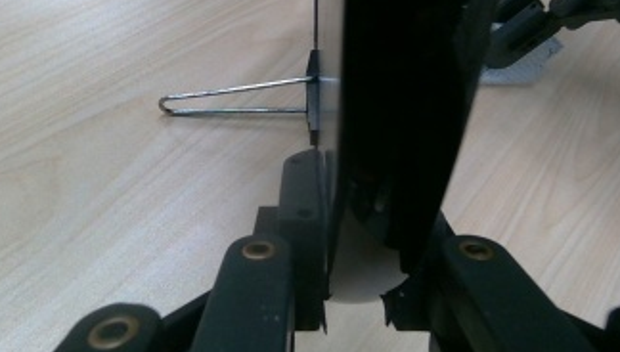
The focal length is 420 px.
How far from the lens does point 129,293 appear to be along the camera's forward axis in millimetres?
160

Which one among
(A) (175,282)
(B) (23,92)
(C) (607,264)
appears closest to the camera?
(A) (175,282)

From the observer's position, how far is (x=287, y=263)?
0.233 ft

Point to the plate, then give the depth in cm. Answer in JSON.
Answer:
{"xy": [404, 73], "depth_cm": 4.5}

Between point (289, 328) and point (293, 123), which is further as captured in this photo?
point (293, 123)

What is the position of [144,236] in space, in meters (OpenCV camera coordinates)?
(-0.068, 0.025, 0.170)

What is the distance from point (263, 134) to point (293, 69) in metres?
0.05

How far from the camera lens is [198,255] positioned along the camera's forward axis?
0.17m

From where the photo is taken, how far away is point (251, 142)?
7.84 inches

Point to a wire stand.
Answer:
(222, 102)

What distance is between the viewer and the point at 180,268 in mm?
168

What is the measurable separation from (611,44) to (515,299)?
311 mm

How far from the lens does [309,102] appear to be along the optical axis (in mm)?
210

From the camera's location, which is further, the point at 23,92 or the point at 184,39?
the point at 184,39

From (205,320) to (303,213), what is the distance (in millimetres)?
32

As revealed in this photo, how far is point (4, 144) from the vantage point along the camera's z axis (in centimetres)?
17.5

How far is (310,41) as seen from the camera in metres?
0.23

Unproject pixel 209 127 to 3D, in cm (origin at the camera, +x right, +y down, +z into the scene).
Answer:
(-4.8, -2.3, 19.8)
